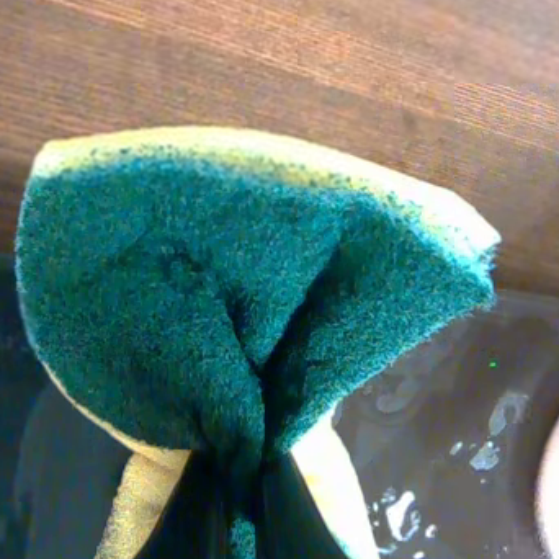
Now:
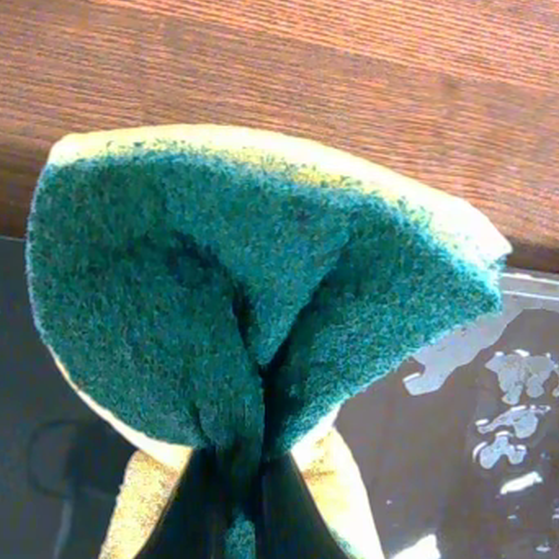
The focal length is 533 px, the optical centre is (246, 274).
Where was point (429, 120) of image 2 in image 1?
[393, 150]
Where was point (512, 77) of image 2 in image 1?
[457, 116]
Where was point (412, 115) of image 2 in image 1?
[379, 145]
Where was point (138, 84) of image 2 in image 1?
[126, 100]
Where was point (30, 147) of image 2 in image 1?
[6, 160]
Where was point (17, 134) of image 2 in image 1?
out of view
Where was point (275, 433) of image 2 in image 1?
on the gripper
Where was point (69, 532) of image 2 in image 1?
out of view
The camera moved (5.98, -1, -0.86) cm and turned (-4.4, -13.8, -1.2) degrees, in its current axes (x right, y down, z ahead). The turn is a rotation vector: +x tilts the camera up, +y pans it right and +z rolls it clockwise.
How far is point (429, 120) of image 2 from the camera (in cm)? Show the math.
In image 1: (393, 150)
Lens distortion: small
Without the rotation = (393, 150) rotated by (4.4, 13.8, 1.2) degrees = (553, 95)
Shift in x = 553 − 429 = 124 px
Pixels from centre = 553 − 246 = 307 px
Depth = (focal length × move right − pixels from centre × move ahead) ÷ shift = (533 × 5.98 − 307 × (-0.86)) ÷ 124 = (3187.34 − (-264.02)) ÷ 124 = 3451.36 ÷ 124 = 27.8 cm
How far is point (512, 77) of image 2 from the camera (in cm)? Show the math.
In image 1: (457, 116)
Lens distortion: small
Without the rotation = (457, 116) rotated by (4.4, 13.8, 1.2) degrees = (639, 50)
Shift in x = 639 − 512 = 127 px
Pixels from centre = 639 − 246 = 393 px
Depth = (focal length × move right − pixels from centre × move ahead) ÷ shift = (533 × 5.98 − 393 × (-0.86)) ÷ 127 = (3187.34 − (-337.98)) ÷ 127 = 3525.32 ÷ 127 = 27.8 cm
